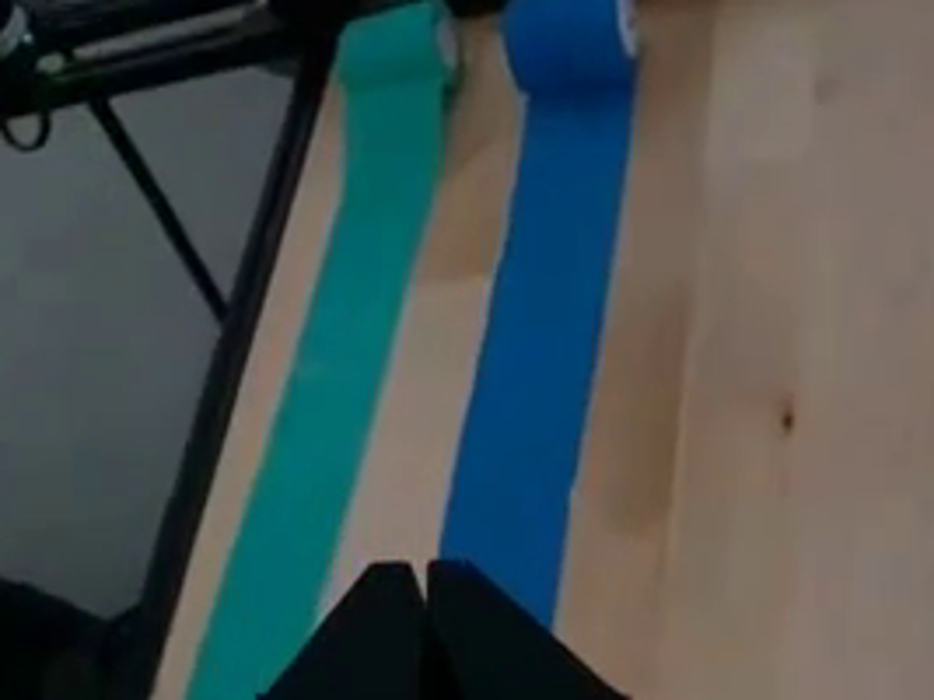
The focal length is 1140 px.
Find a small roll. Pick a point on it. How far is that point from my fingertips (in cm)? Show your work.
Where the fingertips would meet: at (415, 597), depth: about 10.9 cm
Small roll: at (564, 26), depth: about 51.5 cm
Ahead = object depth - fingertip depth = 51.5 - 10.9 = 40.6 cm
Right of the fingertips: about 10.8 cm
Down from the fingertips: about -19.1 cm
Total distance = sqrt(ahead^2 + right^2 + down^2) = sqrt(40.6^2 + 10.8^2 + (-19.1)^2) = 46.1 cm
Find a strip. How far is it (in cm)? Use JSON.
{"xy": [393, 61], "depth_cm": 54.8}
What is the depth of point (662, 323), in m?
0.443
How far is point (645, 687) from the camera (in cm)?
37.7
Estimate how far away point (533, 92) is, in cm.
53.4
